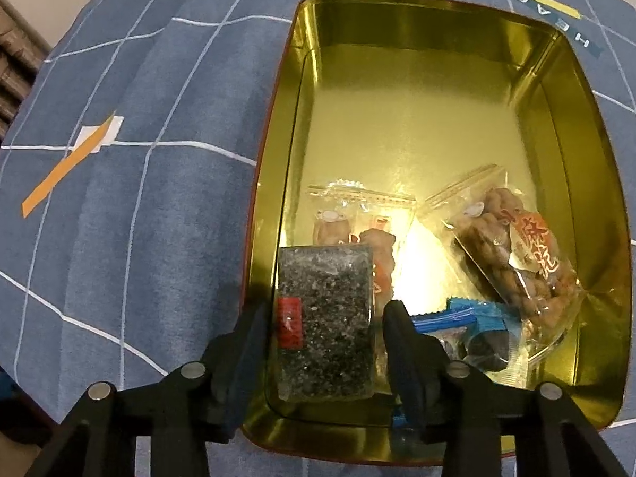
What's the minimum gripper opening that fits around the dark speckled packet?
A) 2cm
B) 9cm
C) 3cm
D) 6cm
C
Which sits further from the lens, the dark speckled packet or the gold tin?
A) the dark speckled packet
B) the gold tin
B
How far are the gold tin seen at (x=592, y=140) and the dark speckled packet seen at (x=326, y=320) from each other?
A) 25cm
B) 17cm
B
